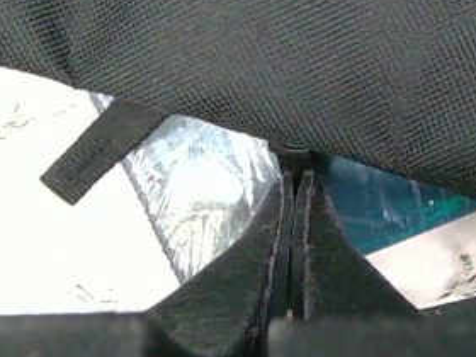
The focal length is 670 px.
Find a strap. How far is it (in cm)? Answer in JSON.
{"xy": [126, 124], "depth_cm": 15.2}
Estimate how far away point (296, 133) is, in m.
0.127
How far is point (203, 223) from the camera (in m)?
0.157
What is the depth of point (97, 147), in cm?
15.7
